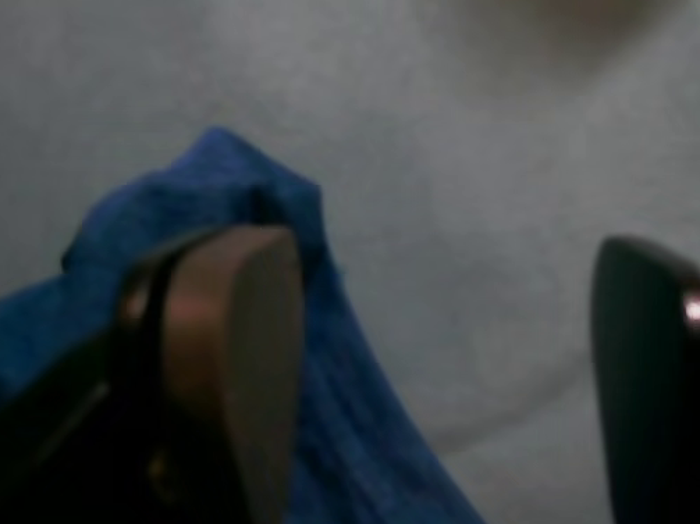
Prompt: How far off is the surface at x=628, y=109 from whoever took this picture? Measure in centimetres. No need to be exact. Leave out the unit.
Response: 23

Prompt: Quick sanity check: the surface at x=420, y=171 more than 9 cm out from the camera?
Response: Yes

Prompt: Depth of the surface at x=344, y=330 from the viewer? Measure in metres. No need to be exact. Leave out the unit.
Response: 0.21

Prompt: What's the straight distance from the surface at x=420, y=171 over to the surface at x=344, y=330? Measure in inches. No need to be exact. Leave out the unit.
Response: 2

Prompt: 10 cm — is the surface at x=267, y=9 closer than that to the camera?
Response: No

